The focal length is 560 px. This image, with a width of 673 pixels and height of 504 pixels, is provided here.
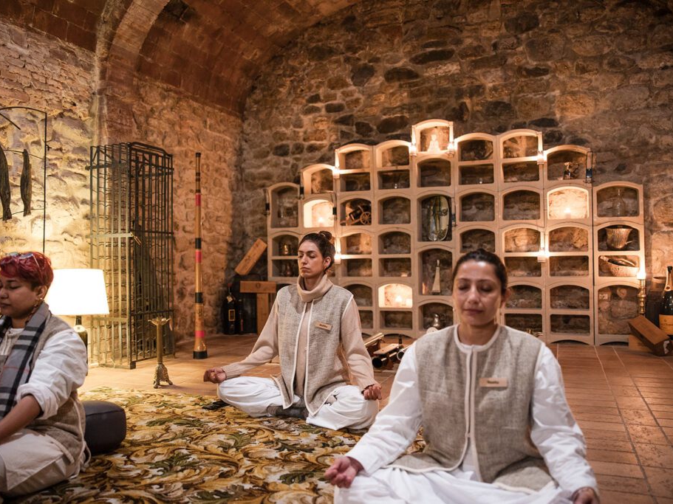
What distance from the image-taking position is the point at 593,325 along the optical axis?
564cm

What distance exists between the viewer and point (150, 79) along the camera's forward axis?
576 centimetres

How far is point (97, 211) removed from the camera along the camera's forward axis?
488cm

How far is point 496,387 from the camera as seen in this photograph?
149 cm

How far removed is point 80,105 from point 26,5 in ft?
2.93

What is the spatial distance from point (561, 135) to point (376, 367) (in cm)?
344

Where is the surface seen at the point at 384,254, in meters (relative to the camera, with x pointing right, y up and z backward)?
(0.55, -0.03, -6.40)

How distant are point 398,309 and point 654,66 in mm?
3642

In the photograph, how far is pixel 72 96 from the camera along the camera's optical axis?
495 cm

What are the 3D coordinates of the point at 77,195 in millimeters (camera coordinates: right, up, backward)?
(-2347, 510, -4979)

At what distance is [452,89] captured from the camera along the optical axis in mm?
6420

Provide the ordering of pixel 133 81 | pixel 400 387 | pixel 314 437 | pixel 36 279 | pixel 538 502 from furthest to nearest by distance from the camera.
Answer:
pixel 133 81 > pixel 314 437 > pixel 36 279 > pixel 400 387 > pixel 538 502

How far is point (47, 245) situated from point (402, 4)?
4.79 m

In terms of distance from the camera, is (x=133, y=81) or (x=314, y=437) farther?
(x=133, y=81)

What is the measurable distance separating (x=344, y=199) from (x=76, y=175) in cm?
290

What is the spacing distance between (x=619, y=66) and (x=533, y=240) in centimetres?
199

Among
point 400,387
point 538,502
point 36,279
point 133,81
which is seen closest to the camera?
point 538,502

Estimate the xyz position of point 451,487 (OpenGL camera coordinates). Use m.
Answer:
(0.31, -0.63, -1.49)

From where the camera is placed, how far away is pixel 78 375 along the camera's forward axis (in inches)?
77.5

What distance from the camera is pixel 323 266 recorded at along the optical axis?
9.62 feet

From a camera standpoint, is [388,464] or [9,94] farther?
[9,94]

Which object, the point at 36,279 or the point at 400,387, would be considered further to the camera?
the point at 36,279

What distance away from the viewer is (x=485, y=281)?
1.50 metres
